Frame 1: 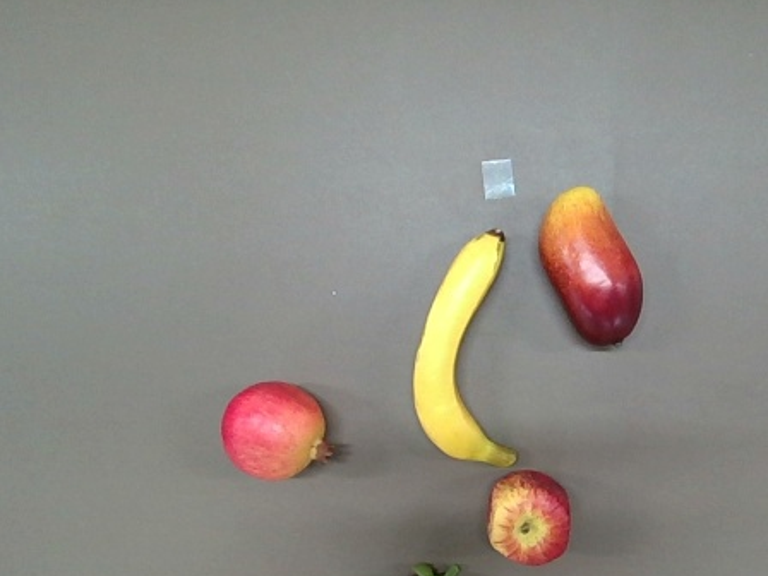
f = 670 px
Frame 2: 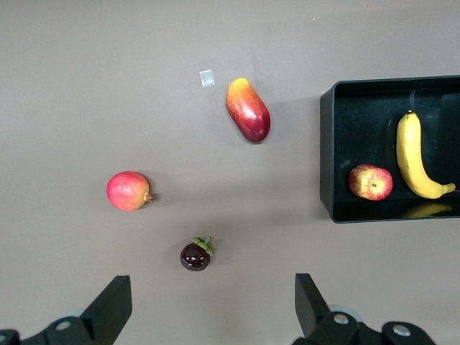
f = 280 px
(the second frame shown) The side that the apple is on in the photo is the right.
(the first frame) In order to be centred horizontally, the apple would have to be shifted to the left.
